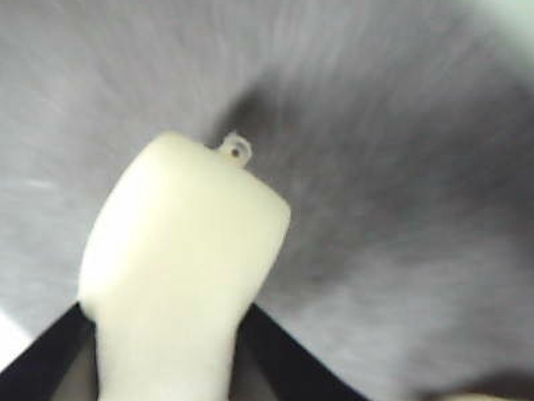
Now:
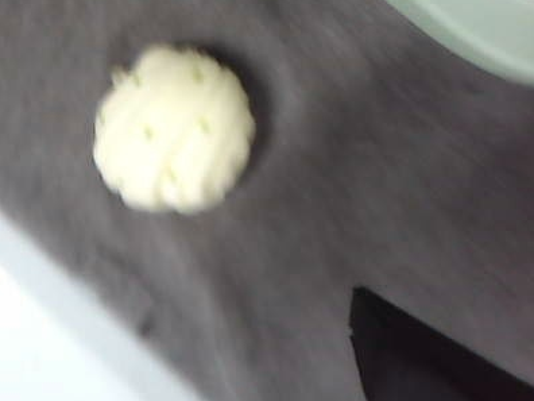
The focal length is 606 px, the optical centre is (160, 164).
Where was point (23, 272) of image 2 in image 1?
out of view
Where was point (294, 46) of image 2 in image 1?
out of view
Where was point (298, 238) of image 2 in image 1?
out of view
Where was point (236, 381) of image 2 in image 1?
out of view
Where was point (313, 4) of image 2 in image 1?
out of view
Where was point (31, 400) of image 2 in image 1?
out of view
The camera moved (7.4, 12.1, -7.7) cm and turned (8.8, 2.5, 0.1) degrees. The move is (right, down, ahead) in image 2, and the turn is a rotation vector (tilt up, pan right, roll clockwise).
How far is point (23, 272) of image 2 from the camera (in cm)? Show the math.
In image 1: out of view, so can't triangulate
Estimated depth: about 24.0 cm
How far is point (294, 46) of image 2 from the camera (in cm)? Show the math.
In image 1: out of view, so can't triangulate
Estimated depth: about 21.7 cm
